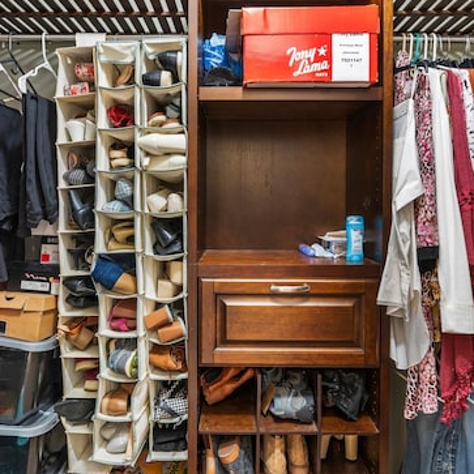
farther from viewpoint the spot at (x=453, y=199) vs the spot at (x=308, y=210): spot at (x=308, y=210)
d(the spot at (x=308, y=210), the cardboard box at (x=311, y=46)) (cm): 60
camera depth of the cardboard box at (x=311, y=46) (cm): 126
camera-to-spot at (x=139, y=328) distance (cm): 138
